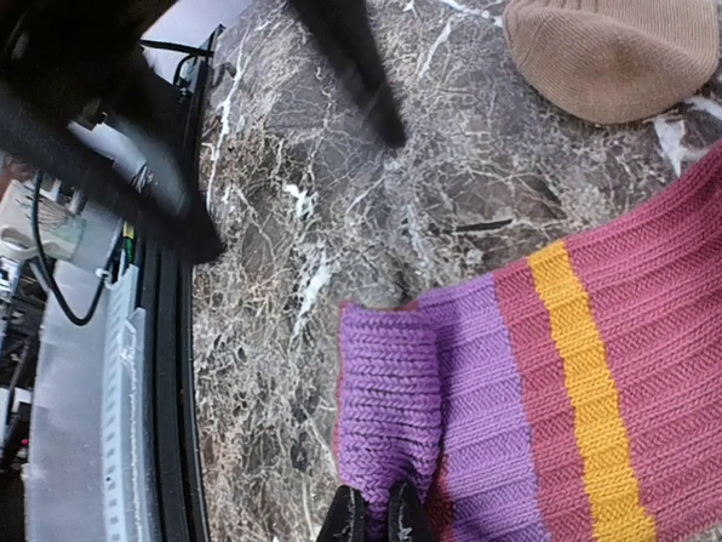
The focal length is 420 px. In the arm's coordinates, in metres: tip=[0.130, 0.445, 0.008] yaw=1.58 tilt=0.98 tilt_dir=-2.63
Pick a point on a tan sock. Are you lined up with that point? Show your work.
Tan sock: at (612, 61)
Going straight down, the gripper lands at: (385, 501)
Offset right in the picture ≈ 0.078 m
Offset up in the picture ≈ 0.103 m
Picture right, in the arm's axes = (cos(yaw), sin(yaw)) = (cos(1.58), sin(1.58)) = (-0.009, 1.000)
Picture up, in the arm's axes = (-sin(yaw), cos(yaw)) = (-1.000, -0.009)
Move = offset right × picture right + offset up × picture up = 0.078 × (-0.009, 1.000) + 0.103 × (-1.000, -0.009) = (-0.104, 0.077) m
Goal = tip + move = (0.130, 0.445) + (-0.104, 0.077) = (0.026, 0.522) m
Distance to move = √((-0.104)² + 0.077²) = 0.129 m
Lined up (within 0.02 m)? 0.129 ≥ 0.02, so no
